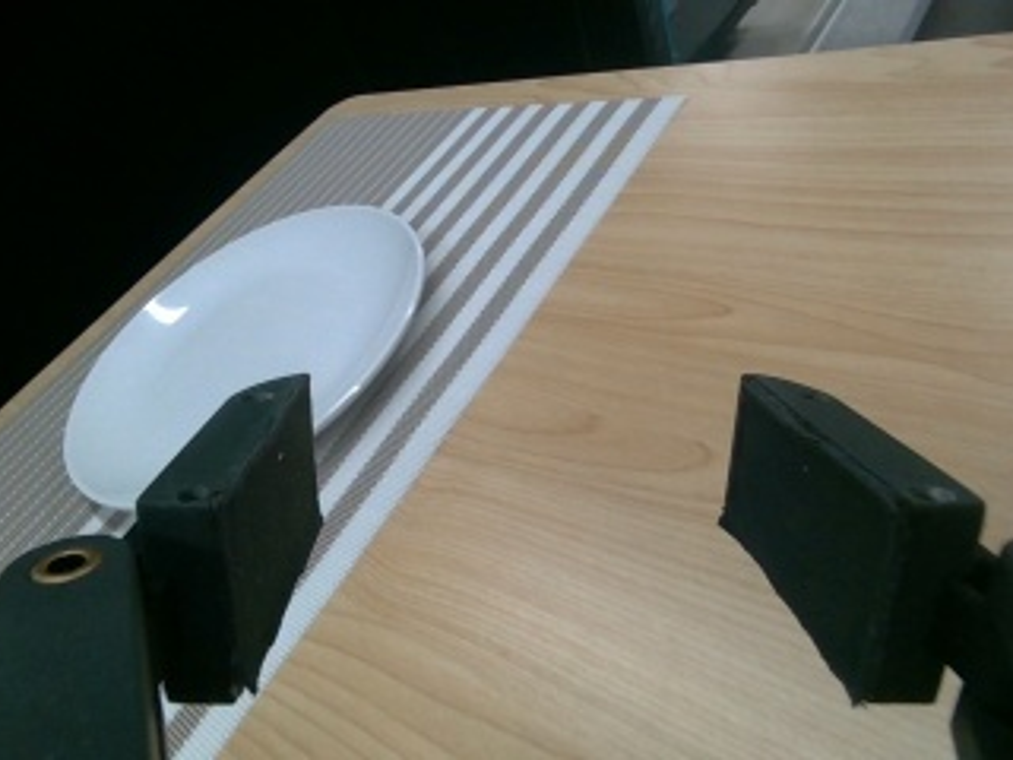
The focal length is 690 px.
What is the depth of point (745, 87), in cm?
35.1
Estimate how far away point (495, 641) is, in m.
0.20
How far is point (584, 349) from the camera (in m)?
0.27
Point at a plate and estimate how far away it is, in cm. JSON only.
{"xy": [248, 340], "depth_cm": 37.2}
